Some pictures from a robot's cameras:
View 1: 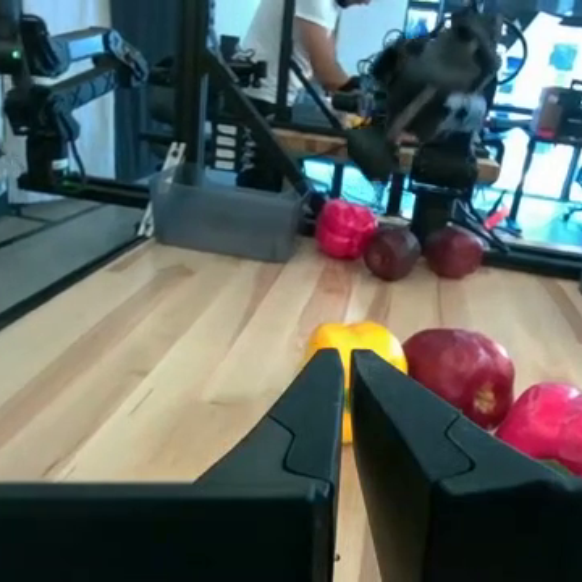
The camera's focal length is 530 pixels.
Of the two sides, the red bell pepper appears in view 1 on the right.
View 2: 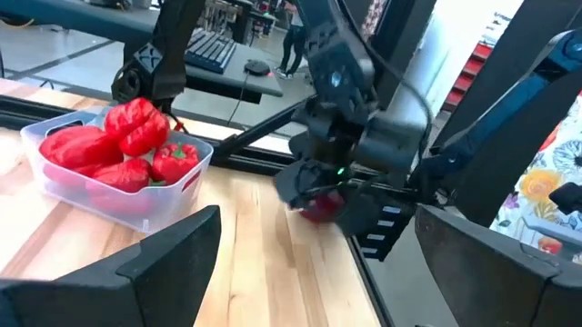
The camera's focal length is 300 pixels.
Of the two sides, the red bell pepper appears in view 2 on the left.
